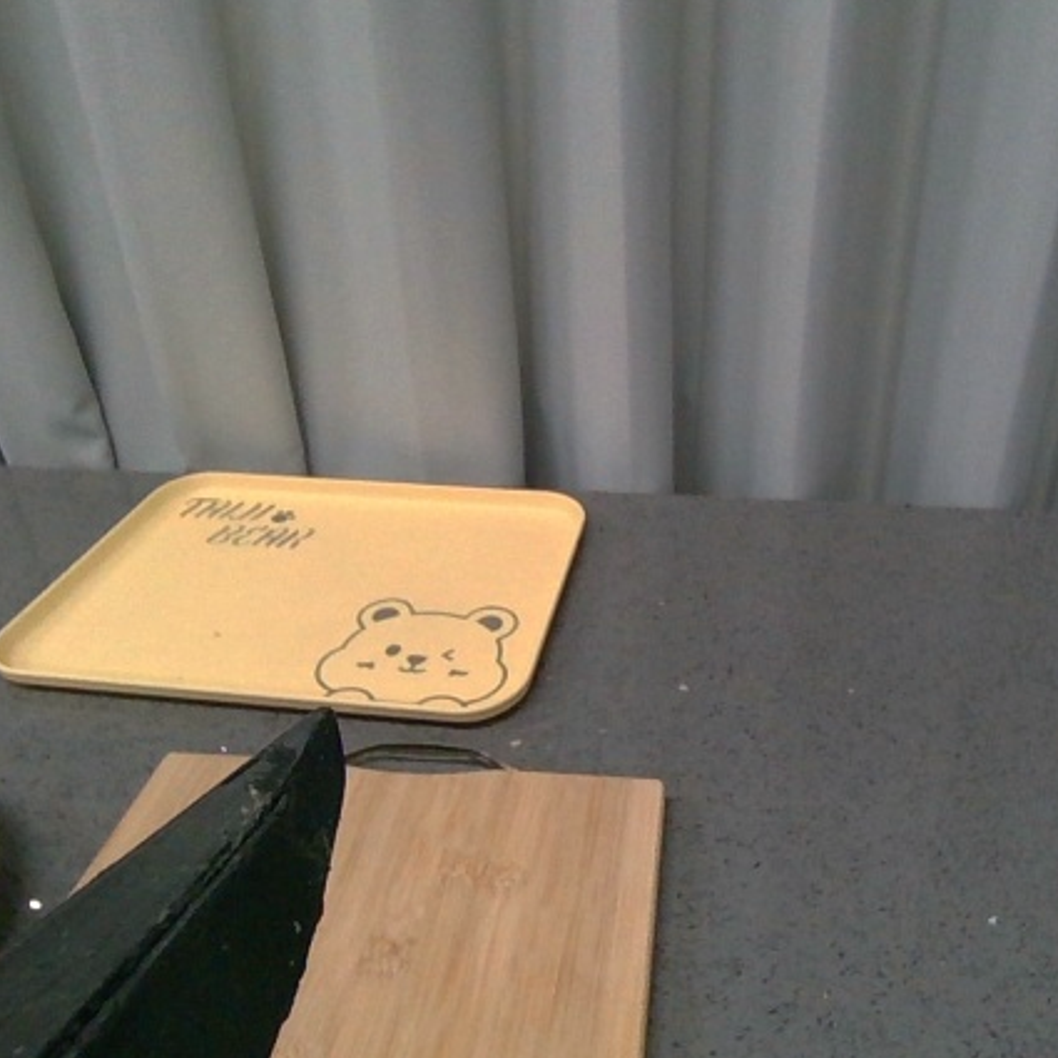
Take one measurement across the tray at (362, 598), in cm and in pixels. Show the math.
True span ≈ 30.8 cm
Opposite edges: (55, 580), (554, 610)
Span in the image = √((554 - 55)² + (610 - 580)²) = 500 px
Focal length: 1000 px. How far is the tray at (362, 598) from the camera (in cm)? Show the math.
Depth = focal length × true span / span in the image = 1000 × 30.8 / 500 = 61.6 cm
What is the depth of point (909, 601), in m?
0.609
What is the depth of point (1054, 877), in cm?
42.8
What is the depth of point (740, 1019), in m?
0.372
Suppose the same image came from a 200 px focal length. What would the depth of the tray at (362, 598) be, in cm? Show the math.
Depth = focal length × true span / span in the image = 200 × 30.8 / 500 = 12.3 cm
